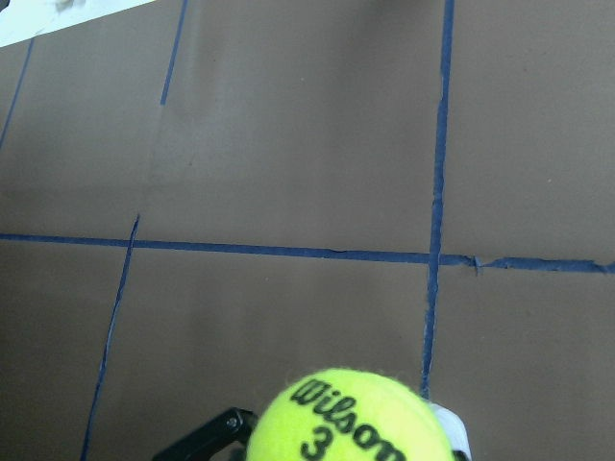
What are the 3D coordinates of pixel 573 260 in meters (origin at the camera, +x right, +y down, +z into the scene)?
(0.216, 0.026, 0.362)

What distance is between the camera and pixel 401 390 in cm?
13.6

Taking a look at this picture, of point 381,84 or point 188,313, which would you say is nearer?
point 381,84

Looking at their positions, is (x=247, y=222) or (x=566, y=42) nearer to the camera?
(x=566, y=42)

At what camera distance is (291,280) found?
1.558 ft

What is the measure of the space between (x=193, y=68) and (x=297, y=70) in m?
0.177

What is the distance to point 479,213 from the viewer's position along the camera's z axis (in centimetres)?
40.5

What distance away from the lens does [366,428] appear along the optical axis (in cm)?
12.2

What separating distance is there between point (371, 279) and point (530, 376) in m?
0.158

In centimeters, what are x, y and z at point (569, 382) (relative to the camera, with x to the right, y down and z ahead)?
(20.2, 11.9, 34.3)

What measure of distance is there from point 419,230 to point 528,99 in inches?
6.14

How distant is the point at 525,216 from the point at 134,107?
56.3 centimetres

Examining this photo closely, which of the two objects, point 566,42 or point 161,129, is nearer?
point 566,42

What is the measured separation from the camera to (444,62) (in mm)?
459

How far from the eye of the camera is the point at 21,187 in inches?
29.75

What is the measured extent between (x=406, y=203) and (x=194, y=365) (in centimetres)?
29.7

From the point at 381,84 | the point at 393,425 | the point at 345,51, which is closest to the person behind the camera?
the point at 393,425

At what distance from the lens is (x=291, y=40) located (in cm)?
56.3

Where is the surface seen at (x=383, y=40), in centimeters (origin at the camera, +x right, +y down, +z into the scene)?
(8.4, -21.2, 49.9)

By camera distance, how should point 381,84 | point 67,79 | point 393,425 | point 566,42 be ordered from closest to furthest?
point 393,425 → point 566,42 → point 381,84 → point 67,79

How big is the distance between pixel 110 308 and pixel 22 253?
23.8cm

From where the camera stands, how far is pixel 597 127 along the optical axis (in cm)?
37.9

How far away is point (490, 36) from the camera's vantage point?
44.4cm
